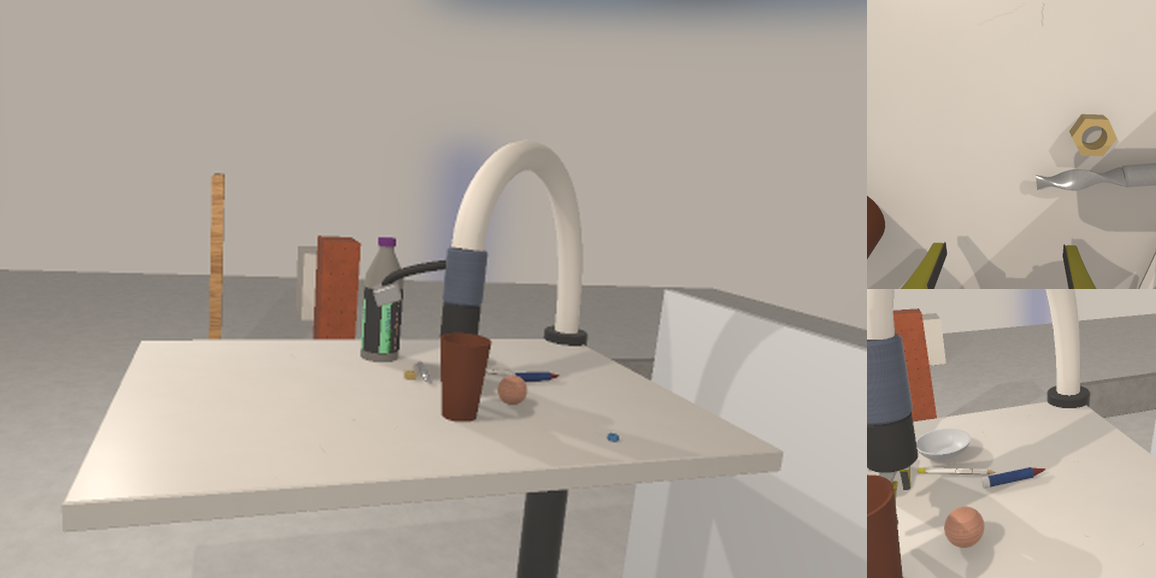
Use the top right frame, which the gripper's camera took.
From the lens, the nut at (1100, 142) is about 12.6 centimetres away.
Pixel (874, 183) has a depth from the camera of 15.1 centimetres.
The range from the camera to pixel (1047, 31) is 11.5 centimetres.
